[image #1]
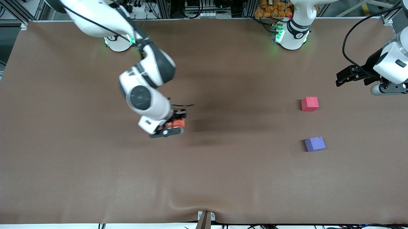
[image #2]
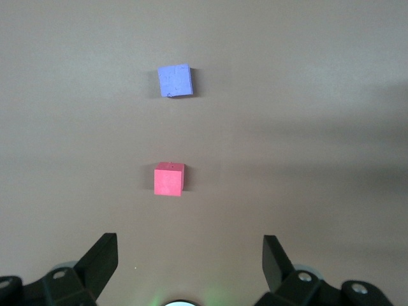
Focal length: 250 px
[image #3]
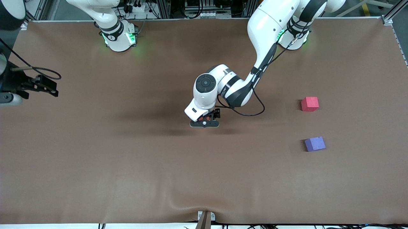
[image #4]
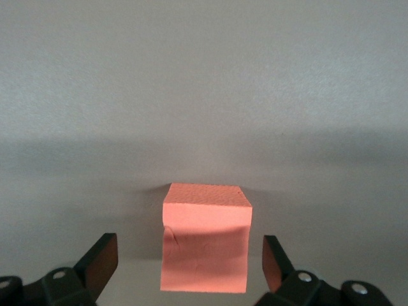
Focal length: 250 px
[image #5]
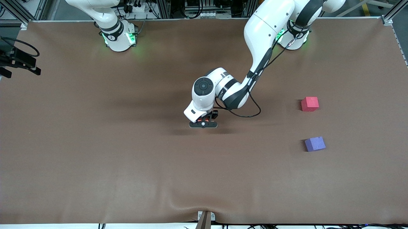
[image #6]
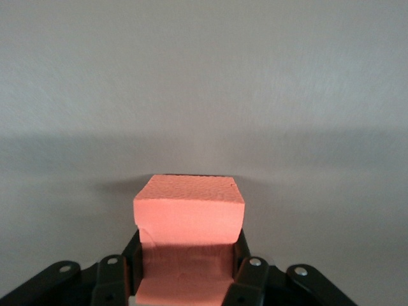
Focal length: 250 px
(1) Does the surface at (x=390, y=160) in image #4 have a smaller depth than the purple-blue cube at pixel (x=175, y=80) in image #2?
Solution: Yes.
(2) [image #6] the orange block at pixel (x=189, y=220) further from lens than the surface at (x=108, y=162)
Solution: No.
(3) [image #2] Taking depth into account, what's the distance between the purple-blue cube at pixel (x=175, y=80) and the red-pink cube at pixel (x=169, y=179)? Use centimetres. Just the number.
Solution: 20.8
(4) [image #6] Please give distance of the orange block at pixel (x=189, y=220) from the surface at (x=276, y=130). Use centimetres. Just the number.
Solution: 10.0
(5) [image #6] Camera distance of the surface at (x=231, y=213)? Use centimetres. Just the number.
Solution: 13.0
